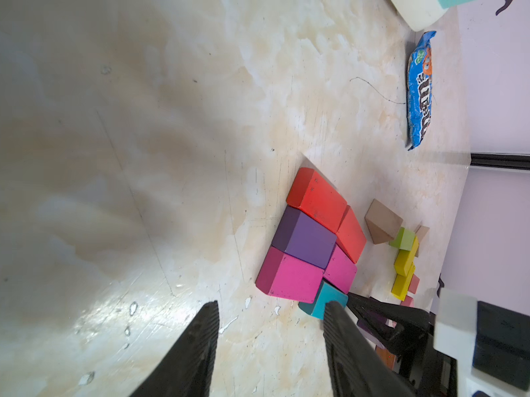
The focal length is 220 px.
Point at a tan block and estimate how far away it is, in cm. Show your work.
Position in the image: (384, 222)
Edge pixels: (373, 242), (389, 209)
Size in the image = √((389 - 373)² + (242 - 209)²) = 37 px
True size ≈ 4.5 cm
Depth = focal length · true size / size in the image = 220 · 4.5 / 37 = 26.8 cm
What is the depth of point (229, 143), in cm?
12.8
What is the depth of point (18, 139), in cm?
7.5
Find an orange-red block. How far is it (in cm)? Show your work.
Position in the image: (313, 196)
Edge pixels: (308, 215), (328, 183)
Size in the image = √((328 - 308)² + (215 - 183)²) = 38 px
True size ≈ 2.9 cm
Depth = focal length · true size / size in the image = 220 · 2.9 / 38 = 16.8 cm
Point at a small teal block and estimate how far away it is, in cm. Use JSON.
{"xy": [329, 294], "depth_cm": 20.3}
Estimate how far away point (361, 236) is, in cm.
22.9
